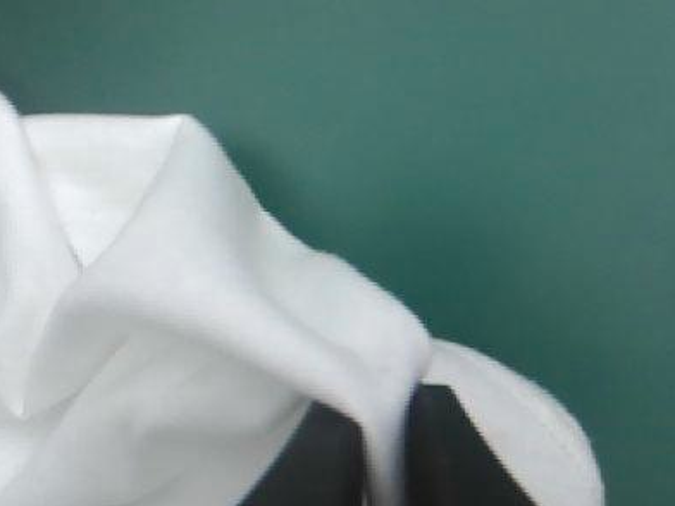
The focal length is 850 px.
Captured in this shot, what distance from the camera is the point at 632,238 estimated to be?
201 millimetres

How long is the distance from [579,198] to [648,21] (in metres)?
0.04

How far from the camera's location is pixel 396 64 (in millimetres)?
208

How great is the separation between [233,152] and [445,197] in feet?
0.18

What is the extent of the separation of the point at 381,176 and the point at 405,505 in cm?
11.0

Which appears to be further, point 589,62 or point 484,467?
point 589,62

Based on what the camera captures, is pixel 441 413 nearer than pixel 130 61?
Yes

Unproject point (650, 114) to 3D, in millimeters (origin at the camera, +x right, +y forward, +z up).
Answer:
(75, 200, 33)

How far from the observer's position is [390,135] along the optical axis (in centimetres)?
20.8

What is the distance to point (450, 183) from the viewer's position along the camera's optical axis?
0.21 metres

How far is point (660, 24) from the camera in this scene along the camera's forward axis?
19.9 centimetres

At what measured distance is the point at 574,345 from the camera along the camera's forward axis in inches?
7.99

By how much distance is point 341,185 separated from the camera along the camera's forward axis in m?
0.21

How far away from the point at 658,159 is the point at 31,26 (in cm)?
16.0

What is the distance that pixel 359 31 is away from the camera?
209 millimetres

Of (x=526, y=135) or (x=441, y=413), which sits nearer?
(x=441, y=413)

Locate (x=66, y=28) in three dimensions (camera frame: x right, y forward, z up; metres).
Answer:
(-0.069, 0.219, 0.057)

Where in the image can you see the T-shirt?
(86, 384)
